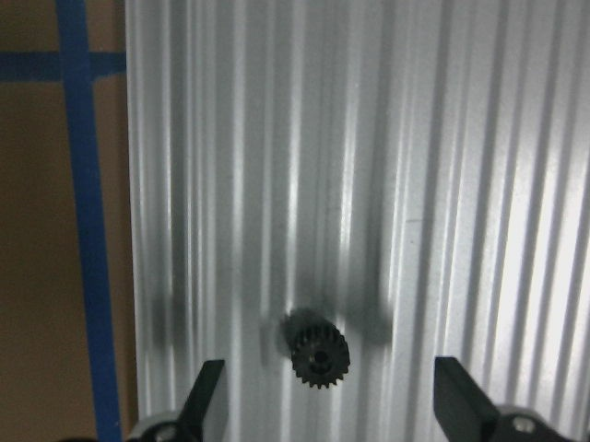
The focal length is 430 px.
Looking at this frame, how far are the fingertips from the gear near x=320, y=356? 0.7 centimetres
